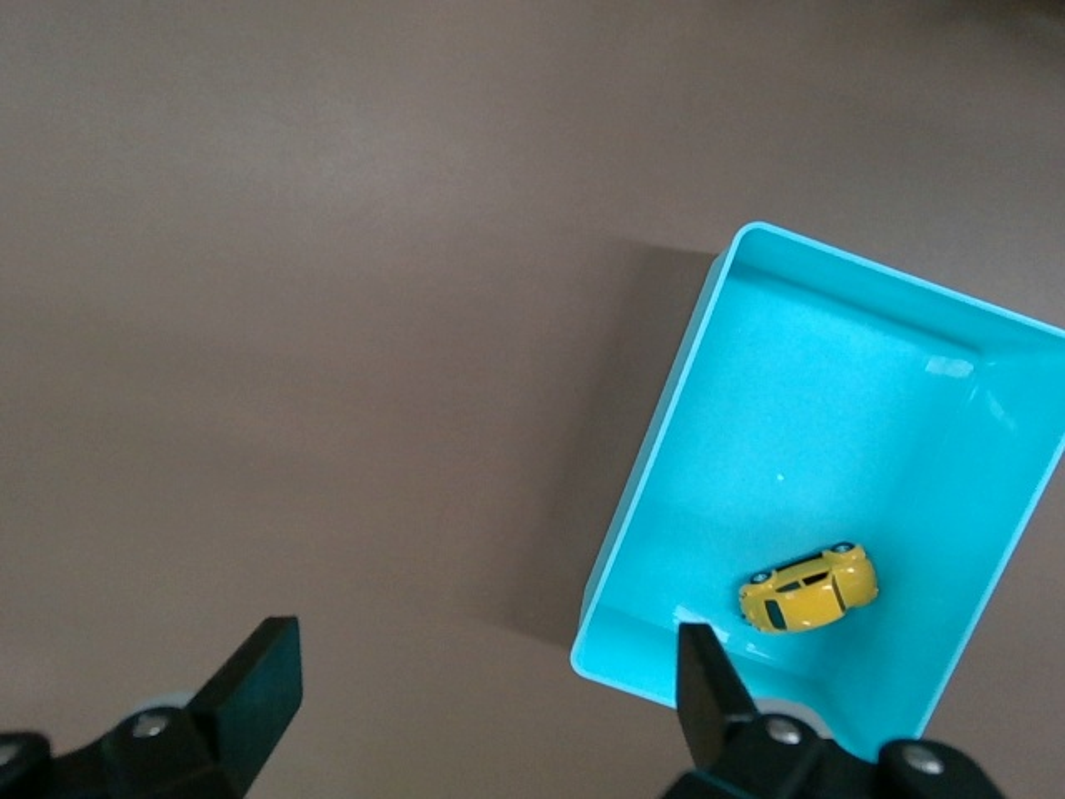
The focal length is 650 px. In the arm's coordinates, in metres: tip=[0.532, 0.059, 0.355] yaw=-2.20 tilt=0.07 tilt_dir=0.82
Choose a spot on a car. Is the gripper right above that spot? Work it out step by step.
Car: pixel (801, 595)
Spot straight below the gripper: (549, 428)
Gap right in the picture ≈ 0.191 m
Gap up in the picture ≈ -0.125 m
Picture right, in the arm's axes = (cos(yaw), sin(yaw)) = (cos(-2.20), sin(-2.20)) = (-0.589, -0.808)
Picture up, in the arm's axes = (-sin(yaw), cos(yaw)) = (0.808, -0.589)
Move = gap right · picture right + gap up · picture up = 0.191 · (-0.589, -0.808) + (-0.125) · (0.808, -0.589) = (-0.213, -0.081) m
Target = tip + move = (0.532, 0.059) + (-0.213, -0.081) = (0.319, -0.022) m
Length of the move = √((-0.213)² + (-0.081)²) = 0.228 m
Lined up (within 0.02 m)? 0.228 ≥ 0.02, so no
